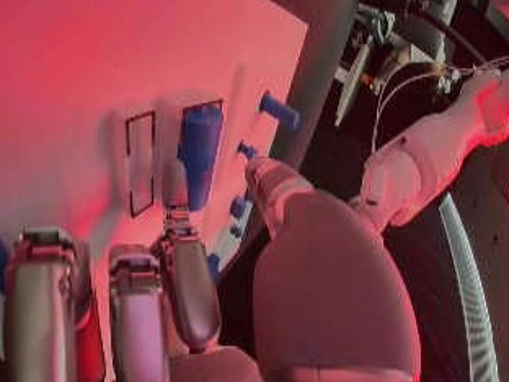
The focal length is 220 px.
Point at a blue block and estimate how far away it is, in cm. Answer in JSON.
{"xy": [286, 116], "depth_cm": 21.7}
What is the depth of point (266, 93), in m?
0.23
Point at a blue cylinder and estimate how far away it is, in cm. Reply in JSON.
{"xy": [203, 126], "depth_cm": 12.8}
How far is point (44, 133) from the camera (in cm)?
7.5
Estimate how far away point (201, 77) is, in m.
0.14
